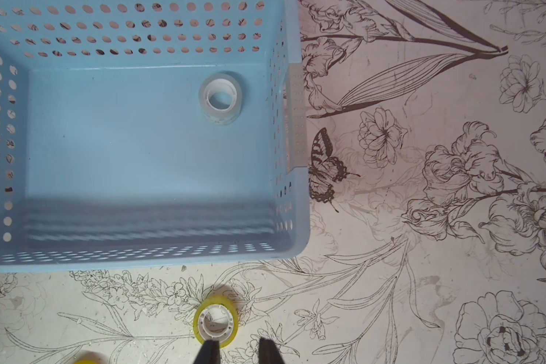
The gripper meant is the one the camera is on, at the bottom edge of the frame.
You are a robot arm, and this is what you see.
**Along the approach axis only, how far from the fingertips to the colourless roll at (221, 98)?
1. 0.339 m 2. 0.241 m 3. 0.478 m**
2.

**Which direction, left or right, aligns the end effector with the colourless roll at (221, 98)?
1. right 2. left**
2.

